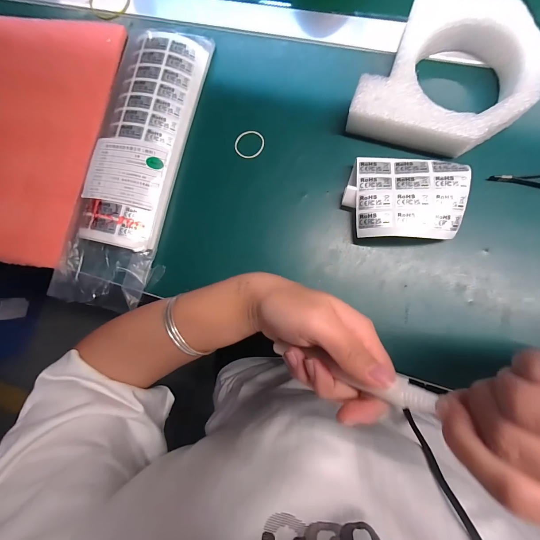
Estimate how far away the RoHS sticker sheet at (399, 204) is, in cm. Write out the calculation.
Edge pixels: (342, 196), (467, 200)
Real size ≈ 13.0 cm
Size in the image = √((467 - 342)² + (200 - 196)²) = 125 px
Focal length ≈ 270 px
Distance from the camera = focal length · real size / size in the image = 270 · 13.0 / 125 = 28.1 cm
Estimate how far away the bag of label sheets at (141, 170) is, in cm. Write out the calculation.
Edge pixels: (180, 33), (92, 305)
Real size ≈ 34.3 cm
Size in the image = √((180 - 92)² + (305 - 33)²) = 286 px
Distance from the camera = focal length · real size / size in the image = 270 · 34.3 / 286 = 32.4 cm
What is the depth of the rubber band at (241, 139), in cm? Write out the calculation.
Edge pixels: (233, 144), (265, 144)
Real size ≈ 3.7 cm
Size in the image = 265 - 233 = 32 px
Distance from the camera = focal length · real size / size in the image = 270 · 3.7 / 32 = 31.2 cm
